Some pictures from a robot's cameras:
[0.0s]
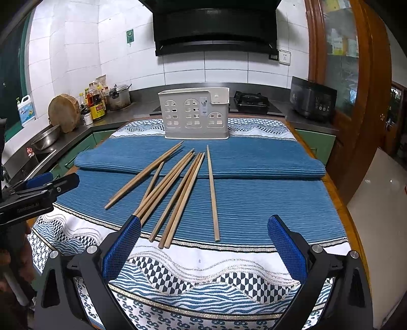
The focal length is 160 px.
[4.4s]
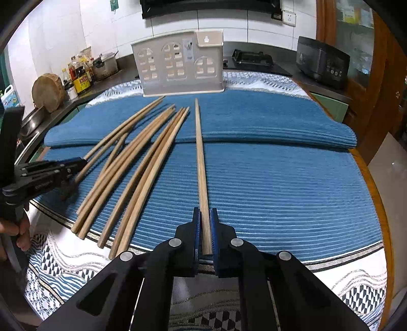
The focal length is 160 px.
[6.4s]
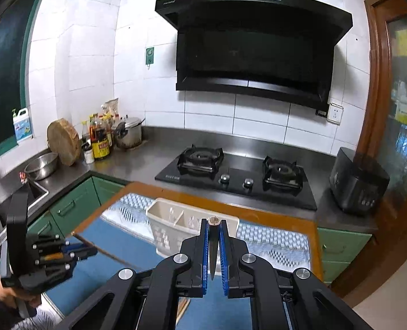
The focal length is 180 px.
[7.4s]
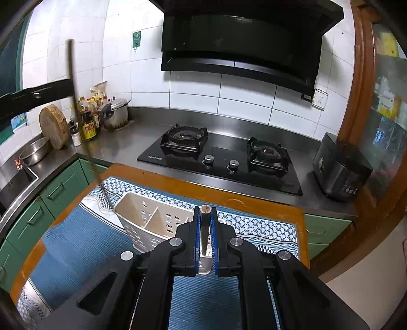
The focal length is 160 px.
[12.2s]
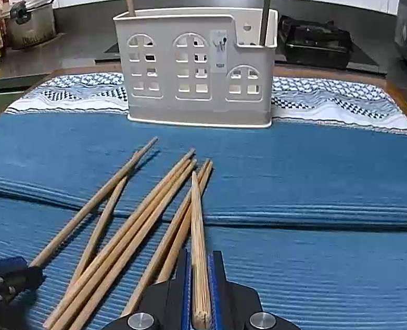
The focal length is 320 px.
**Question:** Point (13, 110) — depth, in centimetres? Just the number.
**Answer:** 48.8

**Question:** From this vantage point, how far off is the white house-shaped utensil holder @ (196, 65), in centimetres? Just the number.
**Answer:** 36.1

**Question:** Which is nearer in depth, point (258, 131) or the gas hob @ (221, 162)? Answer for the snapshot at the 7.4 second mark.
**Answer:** gas hob @ (221, 162)

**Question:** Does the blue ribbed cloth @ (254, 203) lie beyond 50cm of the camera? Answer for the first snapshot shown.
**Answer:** no

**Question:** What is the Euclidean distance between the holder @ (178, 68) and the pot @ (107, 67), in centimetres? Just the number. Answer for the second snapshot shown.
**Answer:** 96.6

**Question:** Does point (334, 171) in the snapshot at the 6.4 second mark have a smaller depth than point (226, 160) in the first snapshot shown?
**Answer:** no

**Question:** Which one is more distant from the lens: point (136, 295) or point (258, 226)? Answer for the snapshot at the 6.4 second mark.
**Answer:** point (258, 226)

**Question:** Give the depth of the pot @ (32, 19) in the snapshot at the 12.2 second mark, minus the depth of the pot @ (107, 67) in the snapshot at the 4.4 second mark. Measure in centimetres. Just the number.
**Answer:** 20.5

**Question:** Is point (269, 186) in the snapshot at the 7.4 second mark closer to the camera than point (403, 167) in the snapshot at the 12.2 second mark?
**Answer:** no

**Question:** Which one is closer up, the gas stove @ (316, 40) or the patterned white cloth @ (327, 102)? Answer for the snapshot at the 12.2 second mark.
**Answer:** patterned white cloth

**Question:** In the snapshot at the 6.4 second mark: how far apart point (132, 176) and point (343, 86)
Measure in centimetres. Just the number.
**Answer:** 128.9

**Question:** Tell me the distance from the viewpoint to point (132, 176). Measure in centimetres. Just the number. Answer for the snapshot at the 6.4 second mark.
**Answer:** 82.6

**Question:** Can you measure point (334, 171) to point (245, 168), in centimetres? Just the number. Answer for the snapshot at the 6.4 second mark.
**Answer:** 48.0

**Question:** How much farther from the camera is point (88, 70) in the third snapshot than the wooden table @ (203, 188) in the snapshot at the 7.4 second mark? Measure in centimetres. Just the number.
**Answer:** 39.3

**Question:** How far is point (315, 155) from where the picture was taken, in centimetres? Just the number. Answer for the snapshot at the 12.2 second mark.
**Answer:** 34.6

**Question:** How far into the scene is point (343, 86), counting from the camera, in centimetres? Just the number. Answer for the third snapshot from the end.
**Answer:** 71.7

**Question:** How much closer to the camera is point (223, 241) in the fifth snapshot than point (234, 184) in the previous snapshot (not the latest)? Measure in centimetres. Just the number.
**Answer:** 32.4

